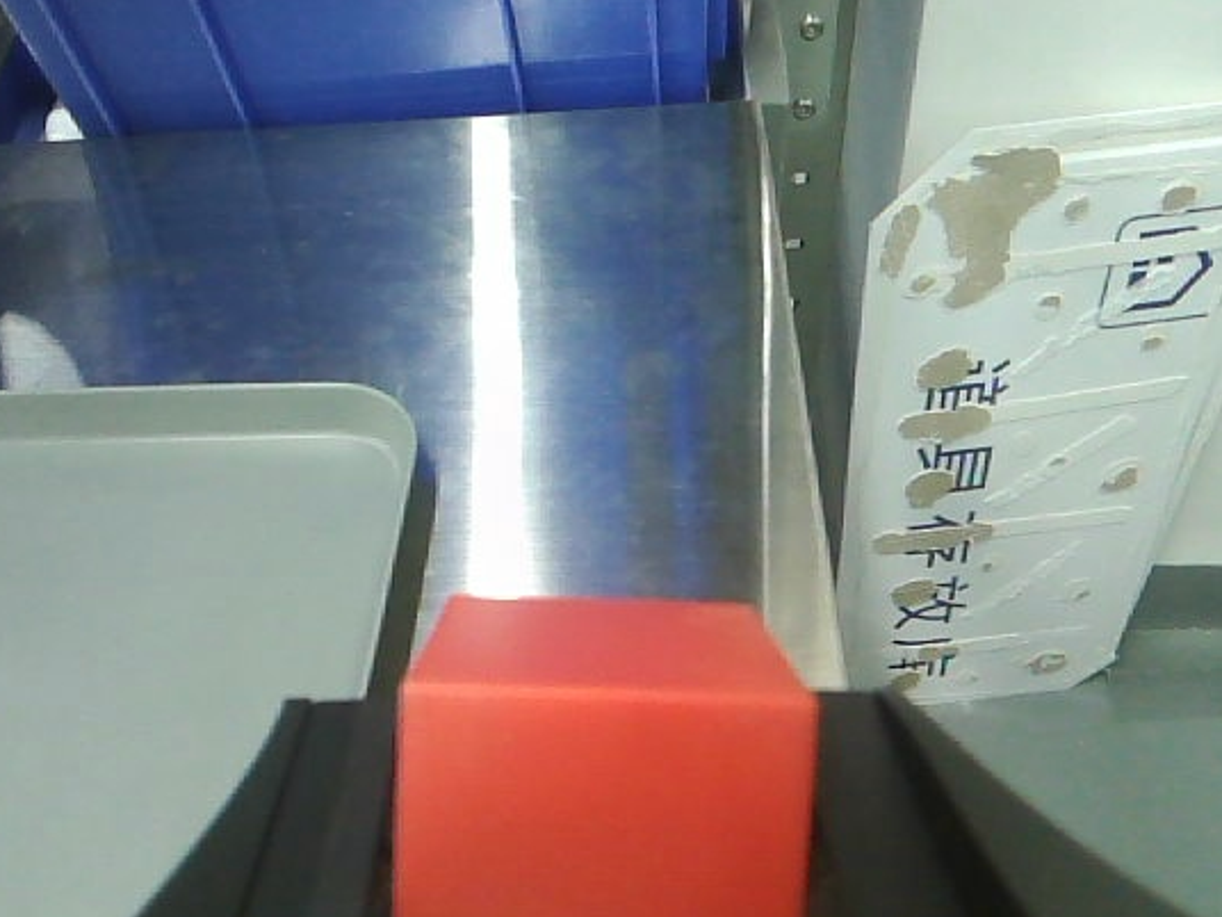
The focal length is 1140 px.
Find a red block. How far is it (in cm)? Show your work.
Pixel: (605, 824)
Edges: (395, 822), (809, 830)
Apparent size = sqrt((809 - 395)**2 + (830 - 822)**2) = 414 px
Physical size ~ 3.2 cm
Depth = focal length * physical size / apparent size = 1140 * 3.2 / 414 = 8.8 cm
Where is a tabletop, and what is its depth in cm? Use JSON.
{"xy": [548, 297], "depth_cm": 43.6}
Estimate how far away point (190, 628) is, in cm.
34.0
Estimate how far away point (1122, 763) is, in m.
1.134
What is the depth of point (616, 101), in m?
0.543
